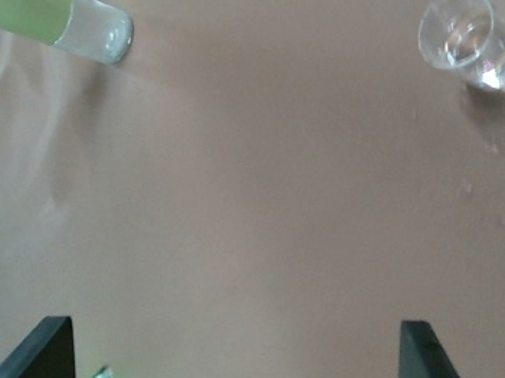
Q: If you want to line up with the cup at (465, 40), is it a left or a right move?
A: For the cup at (465, 40), it's right.
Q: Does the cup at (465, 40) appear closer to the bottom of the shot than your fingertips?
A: No.
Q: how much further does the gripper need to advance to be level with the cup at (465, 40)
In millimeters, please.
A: Estimated 237 mm.
